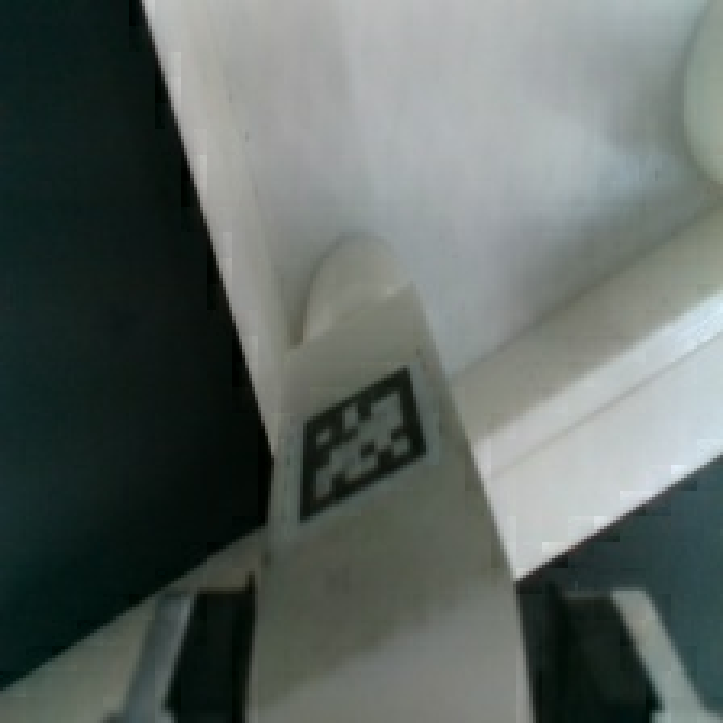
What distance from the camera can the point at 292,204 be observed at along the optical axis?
14.1 centimetres

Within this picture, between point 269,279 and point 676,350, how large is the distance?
0.107 meters

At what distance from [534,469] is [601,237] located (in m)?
0.046

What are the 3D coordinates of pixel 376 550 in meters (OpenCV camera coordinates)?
(0.001, 0.015, 0.068)

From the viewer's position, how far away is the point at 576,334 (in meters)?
0.144

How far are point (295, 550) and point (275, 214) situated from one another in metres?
0.079

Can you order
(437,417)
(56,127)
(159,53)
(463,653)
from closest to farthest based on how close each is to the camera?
(463,653) < (437,417) < (159,53) < (56,127)

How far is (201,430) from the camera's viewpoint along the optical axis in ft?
0.516

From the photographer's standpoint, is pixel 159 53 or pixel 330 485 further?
pixel 159 53

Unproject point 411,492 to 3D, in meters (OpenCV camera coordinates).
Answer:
(0.006, 0.011, 0.072)

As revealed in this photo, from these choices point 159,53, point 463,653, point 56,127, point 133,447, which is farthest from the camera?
point 133,447

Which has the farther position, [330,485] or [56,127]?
[56,127]

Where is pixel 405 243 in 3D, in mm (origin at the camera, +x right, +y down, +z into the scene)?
(11, -18, 146)

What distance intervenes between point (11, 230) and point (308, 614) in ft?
0.400

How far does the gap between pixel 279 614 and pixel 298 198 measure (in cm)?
8.6

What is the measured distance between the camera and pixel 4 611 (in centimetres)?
16.5

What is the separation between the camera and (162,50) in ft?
0.350

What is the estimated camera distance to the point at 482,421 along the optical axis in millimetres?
138

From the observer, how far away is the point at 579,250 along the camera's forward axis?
15.1cm

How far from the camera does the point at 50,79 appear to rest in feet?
0.433

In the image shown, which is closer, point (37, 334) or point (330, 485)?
point (330, 485)

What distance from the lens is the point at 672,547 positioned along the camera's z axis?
181mm

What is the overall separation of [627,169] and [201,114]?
0.381 ft
